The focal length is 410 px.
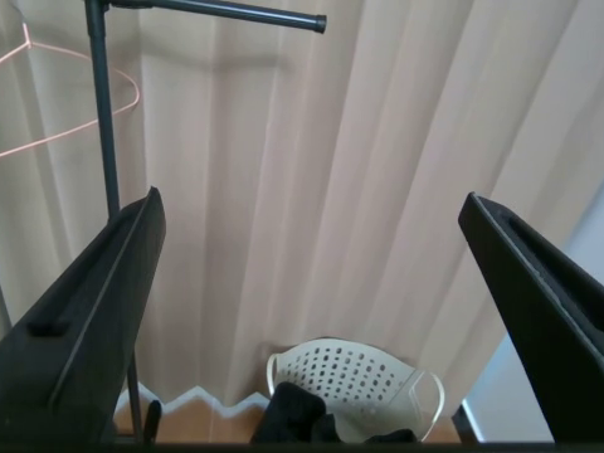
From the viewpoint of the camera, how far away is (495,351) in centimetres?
125.9

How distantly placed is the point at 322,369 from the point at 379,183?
68.1 cm

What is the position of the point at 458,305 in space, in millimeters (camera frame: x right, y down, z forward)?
(433, 218, 1154)

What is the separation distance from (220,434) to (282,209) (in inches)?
31.46

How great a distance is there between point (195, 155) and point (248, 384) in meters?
0.802

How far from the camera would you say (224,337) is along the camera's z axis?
3.895 feet

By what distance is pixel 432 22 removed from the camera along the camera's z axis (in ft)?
2.412

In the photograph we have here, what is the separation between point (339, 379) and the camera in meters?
1.335

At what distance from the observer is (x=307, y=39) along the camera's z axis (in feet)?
2.443

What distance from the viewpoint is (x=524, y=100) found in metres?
0.823

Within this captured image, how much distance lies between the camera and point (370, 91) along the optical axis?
2.612 feet

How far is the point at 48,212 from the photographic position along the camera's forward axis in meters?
0.931

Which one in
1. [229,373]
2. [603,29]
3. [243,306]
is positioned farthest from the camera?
[229,373]

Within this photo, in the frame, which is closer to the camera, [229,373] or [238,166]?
[238,166]

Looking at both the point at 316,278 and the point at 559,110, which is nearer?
the point at 559,110

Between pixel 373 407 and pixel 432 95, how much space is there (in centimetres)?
97.3

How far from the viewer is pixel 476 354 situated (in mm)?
1277

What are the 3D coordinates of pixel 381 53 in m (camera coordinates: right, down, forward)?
(0.145, -0.316, 0.754)

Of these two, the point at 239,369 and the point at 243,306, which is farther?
the point at 239,369

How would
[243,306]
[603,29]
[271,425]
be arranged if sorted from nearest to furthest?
[603,29], [271,425], [243,306]

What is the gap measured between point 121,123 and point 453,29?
26.13 inches

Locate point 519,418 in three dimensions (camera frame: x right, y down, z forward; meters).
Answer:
(0.609, 0.539, 1.168)

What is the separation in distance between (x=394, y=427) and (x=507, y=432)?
329mm
